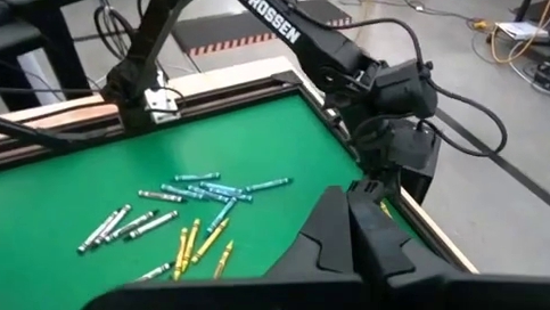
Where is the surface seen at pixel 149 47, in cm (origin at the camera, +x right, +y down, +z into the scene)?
(-21.0, -18.3, 65.2)

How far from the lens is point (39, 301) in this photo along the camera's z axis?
0.585 m

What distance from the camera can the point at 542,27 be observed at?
323.0cm

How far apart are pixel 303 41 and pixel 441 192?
5.397 ft

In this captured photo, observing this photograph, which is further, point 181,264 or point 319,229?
point 181,264

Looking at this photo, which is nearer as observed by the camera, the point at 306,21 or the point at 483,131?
the point at 306,21

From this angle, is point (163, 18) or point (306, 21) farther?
point (163, 18)

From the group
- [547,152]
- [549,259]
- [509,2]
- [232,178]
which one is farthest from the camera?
[509,2]

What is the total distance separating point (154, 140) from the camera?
856mm

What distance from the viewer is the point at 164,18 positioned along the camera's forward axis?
0.589m

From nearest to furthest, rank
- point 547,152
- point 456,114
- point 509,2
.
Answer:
point 547,152, point 456,114, point 509,2

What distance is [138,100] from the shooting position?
79.9 cm

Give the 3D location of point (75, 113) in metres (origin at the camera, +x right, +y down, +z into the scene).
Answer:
(-0.454, -0.096, 0.900)

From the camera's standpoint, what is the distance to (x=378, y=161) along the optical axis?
0.557 metres

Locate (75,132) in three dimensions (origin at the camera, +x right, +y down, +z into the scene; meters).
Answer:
(-0.443, -0.050, 0.881)

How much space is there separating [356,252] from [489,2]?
16.091 feet

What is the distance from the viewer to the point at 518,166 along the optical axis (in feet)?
6.600

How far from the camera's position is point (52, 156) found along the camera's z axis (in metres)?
0.828

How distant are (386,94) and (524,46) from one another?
138.26 inches

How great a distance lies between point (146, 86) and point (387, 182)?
493 mm

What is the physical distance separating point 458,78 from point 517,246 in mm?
1588

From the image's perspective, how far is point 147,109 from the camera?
2.742 ft

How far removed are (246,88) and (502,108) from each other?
2.211 meters
